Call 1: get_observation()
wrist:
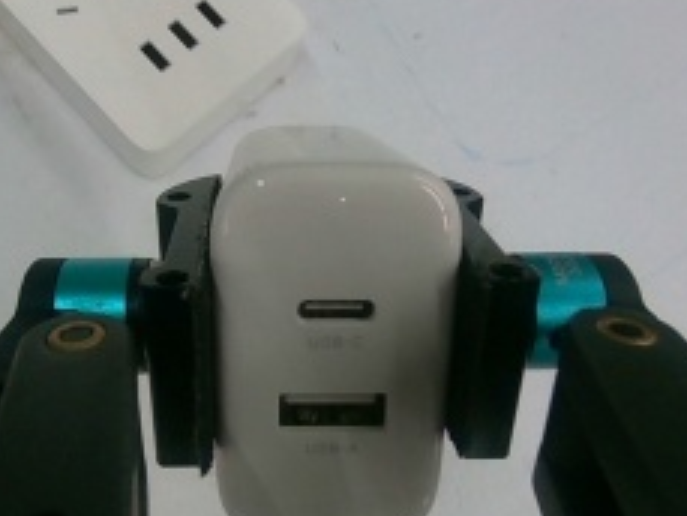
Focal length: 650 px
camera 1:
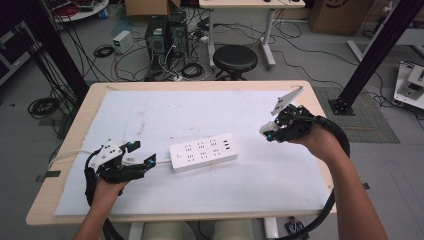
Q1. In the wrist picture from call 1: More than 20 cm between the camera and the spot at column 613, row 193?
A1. yes

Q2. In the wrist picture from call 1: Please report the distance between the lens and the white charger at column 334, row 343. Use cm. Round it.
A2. 9 cm

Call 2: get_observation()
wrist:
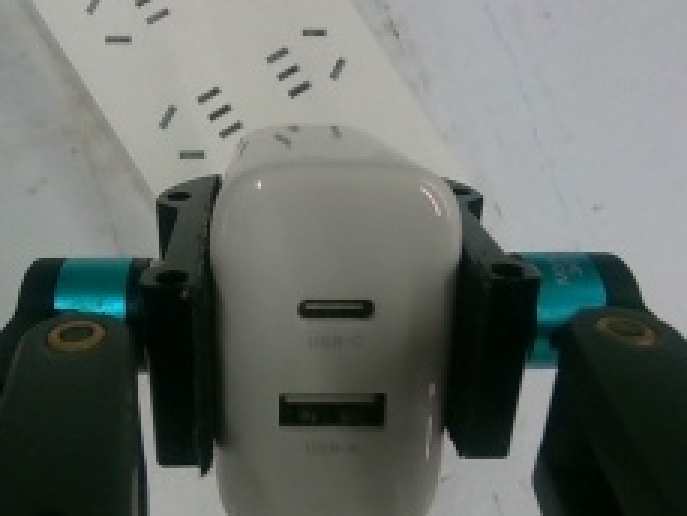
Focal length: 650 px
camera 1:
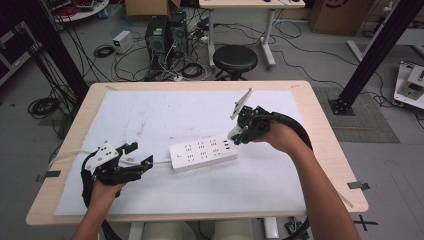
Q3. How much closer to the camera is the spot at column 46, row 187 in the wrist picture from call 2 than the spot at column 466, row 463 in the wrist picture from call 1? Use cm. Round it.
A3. 6 cm

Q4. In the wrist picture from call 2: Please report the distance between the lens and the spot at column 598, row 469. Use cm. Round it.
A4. 7 cm

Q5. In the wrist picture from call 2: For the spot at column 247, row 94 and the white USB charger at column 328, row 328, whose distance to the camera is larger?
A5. the spot at column 247, row 94

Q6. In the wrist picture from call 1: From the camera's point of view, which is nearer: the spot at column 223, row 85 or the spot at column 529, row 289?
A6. the spot at column 529, row 289

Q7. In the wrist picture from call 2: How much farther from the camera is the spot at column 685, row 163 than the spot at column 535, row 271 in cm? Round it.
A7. 18 cm

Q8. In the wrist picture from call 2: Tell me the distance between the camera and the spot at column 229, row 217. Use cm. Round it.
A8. 9 cm

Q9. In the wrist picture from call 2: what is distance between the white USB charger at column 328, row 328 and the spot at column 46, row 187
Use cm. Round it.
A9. 16 cm

